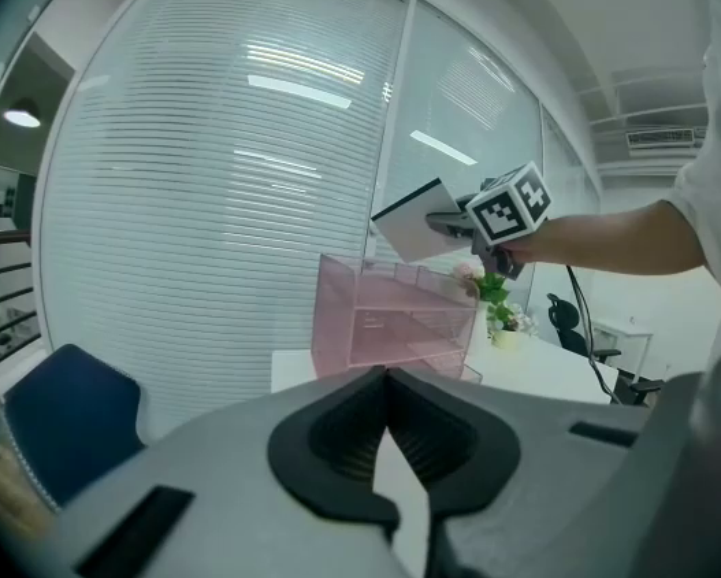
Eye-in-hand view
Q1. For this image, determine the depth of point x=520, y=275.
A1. about 38.6 in

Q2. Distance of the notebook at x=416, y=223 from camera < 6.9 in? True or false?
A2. false

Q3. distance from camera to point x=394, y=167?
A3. about 23.7 in

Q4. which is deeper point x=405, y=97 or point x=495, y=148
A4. point x=495, y=148

